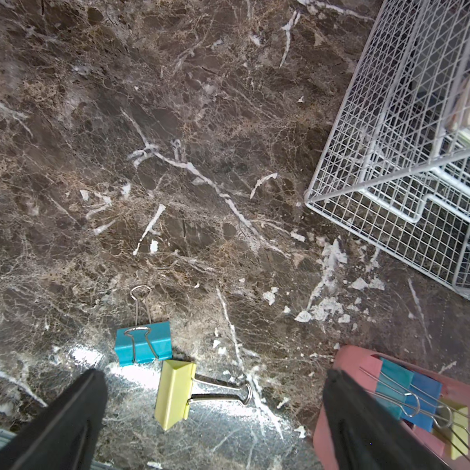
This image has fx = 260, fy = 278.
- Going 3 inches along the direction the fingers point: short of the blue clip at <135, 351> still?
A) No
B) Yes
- B)
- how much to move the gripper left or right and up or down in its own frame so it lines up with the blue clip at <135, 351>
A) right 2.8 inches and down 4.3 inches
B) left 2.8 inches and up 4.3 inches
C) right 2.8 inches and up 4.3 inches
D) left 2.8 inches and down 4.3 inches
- D)
